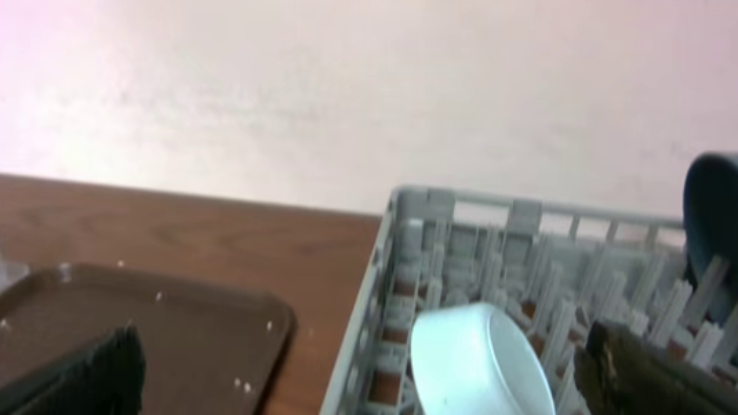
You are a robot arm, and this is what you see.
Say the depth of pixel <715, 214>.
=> approximately 43.5 centimeters
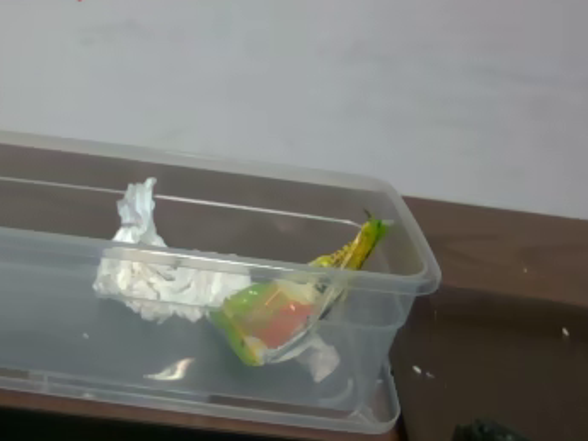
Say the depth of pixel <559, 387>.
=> approximately 39.1 centimeters
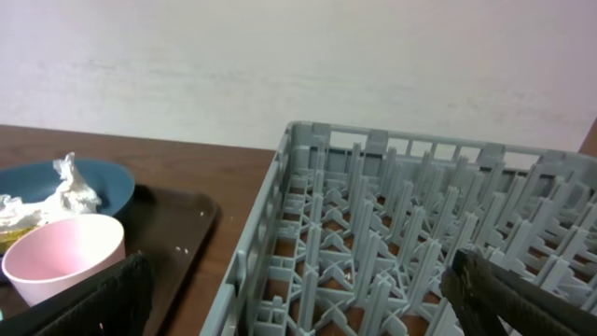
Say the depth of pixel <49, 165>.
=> approximately 40.9 centimeters
